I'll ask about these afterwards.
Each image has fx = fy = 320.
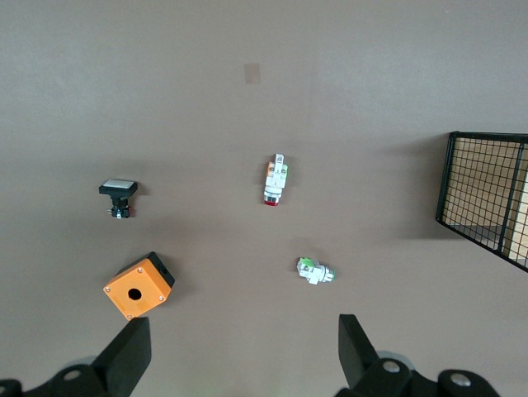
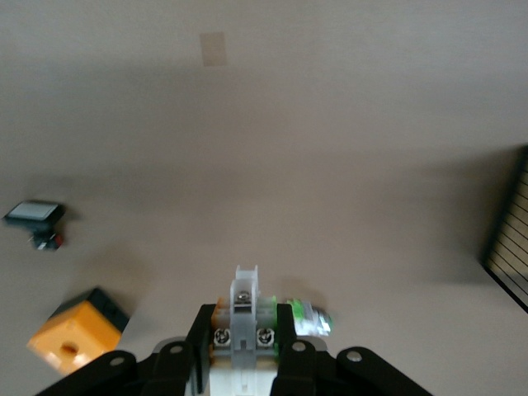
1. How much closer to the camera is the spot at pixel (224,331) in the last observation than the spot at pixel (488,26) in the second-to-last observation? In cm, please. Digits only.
34.9
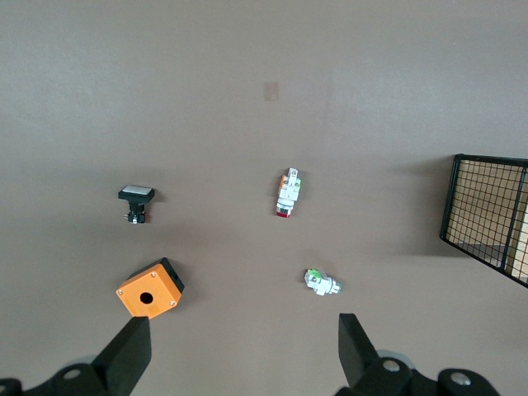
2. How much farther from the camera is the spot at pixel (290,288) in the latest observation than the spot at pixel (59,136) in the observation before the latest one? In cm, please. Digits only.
25.2
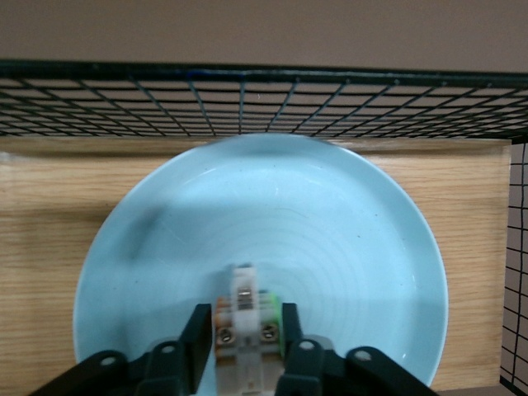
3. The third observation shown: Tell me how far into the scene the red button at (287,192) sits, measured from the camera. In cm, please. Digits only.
52.6
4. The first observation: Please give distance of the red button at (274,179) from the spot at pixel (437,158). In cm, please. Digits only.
27.9
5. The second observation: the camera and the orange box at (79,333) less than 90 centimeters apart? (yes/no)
Yes
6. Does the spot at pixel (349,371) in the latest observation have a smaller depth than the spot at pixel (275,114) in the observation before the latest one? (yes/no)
Yes
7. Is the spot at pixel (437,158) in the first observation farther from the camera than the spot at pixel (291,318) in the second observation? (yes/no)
Yes
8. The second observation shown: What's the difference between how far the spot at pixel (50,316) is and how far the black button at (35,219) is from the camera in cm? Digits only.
7.9
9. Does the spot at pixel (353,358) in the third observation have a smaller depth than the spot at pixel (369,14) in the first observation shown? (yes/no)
Yes
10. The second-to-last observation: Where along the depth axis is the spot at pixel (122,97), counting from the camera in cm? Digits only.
51.9
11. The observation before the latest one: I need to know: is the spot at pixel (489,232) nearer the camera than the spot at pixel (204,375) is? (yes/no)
Yes
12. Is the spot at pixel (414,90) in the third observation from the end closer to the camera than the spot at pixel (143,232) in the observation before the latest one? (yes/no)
Yes
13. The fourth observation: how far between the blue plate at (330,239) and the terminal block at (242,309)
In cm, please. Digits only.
6.2
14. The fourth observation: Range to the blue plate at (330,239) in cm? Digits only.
17.4
